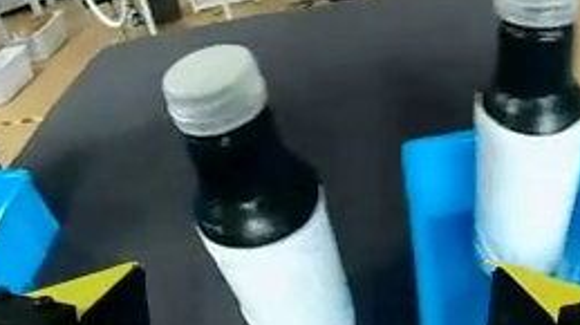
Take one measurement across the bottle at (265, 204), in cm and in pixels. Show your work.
Actual size ≈ 5.9 cm
Edge pixels: (198, 222), (321, 189)
Size in pixels = √((321 - 198)² + (222 - 189)²) = 127 px
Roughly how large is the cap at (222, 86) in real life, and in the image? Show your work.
Actual size ≈ 3.9 cm
Edge pixels: (167, 110), (258, 71)
Size in pixels = √((258 - 167)² + (110 - 71)²) = 99 px
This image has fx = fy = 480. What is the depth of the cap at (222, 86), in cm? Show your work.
Distance from the camera = focal length × actual size / size in pixels = 480 × 3.9 / 99 = 18.9 cm
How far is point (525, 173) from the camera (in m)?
0.232
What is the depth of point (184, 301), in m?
0.321
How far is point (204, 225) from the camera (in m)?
0.207
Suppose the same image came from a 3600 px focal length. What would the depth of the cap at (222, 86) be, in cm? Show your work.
Distance from the camera = focal length × actual size / size in pixels = 3600 × 3.9 / 99 = 141.8 cm
